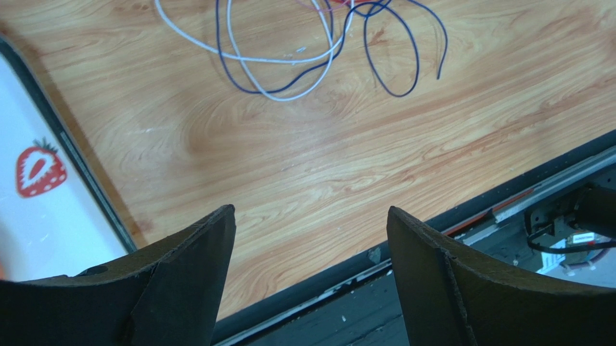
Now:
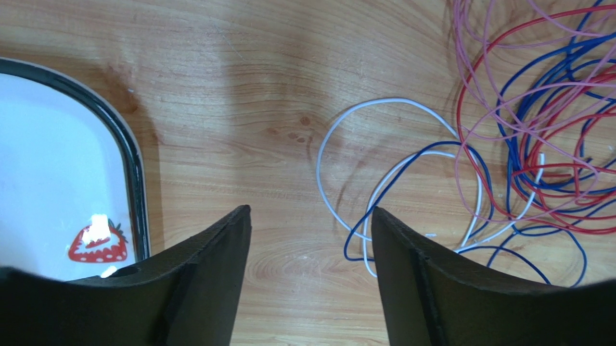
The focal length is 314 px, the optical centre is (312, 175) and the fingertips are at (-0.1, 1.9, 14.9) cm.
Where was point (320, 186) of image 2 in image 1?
[187, 38]
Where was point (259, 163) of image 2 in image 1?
[126, 41]
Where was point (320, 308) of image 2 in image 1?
[262, 164]
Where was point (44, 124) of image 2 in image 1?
out of view
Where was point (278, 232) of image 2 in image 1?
[181, 98]
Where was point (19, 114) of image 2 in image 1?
out of view
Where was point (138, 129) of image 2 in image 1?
[17, 49]
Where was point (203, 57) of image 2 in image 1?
out of view
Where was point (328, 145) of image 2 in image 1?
[168, 3]
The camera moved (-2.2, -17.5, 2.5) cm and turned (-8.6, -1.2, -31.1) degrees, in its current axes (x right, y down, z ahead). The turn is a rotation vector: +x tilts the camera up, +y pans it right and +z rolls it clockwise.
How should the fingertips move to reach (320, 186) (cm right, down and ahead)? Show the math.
In image 1: (187, 38)
Lens distortion: small
Corrected for the turn = (187, 38) rotated by (8.6, 1.2, 31.1) degrees = (292, -69)
Disparity in y = -69 − 186 = -255 px
Pixels from centre = -69 − 175 = -244 px
Depth = (focal length × move down − pixels from centre × move ahead) / disparity = (314 × (-17.5) − (-244) × 2.5) / (-255) = (-5495 − (-610)) / (-255) = -4885 / (-255) = 19.2 cm
Right of the camera = (x − centre x) × depth / focal length = (320 − 312) × 19.2 / 314 = 0.5 cm
Down from the camera = (y − centre y) × depth / focal length = (186 − 175) × 19.2 / 314 = 0.7 cm
From the fingertips = (right, down, depth) − fingertips = (0.5, 0.7, 19.2) − (-0.1, 1.9, 14.9) = (0.6, -1.2, 4.3) cm
Between the fingers? no
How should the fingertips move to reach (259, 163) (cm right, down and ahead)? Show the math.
In image 1: (126, 41)
Lens distortion: small
Corrected for the turn = (126, 41) rotated by (8.6, 1.2, 31.1) degrees = (233, -101)
Disparity in y = -101 − 163 = -264 px
Pixels from centre = -101 − 175 = -276 px
Depth = (focal length × move down − pixels from centre × move ahead) / disparity = (314 × (-17.5) − (-276) × 2.5) / (-264) = (-5495 − (-690)) / (-264) = -4805 / (-264) = 18.2 cm
Right of the camera = (x − centre x) × depth / focal length = (259 − 312) × 18.2 / 314 = -3.1 cm
Down from the camera = (y − centre y) × depth / focal length = (163 − 175) × 18.2 / 314 = -0.7 cm
From the fingertips = (right, down, depth) − fingertips = (-3.1, -0.7, 18.2) − (-0.1, 1.9, 14.9) = (-3.0, -2.6, 3.3) cm
Between the fingers? no
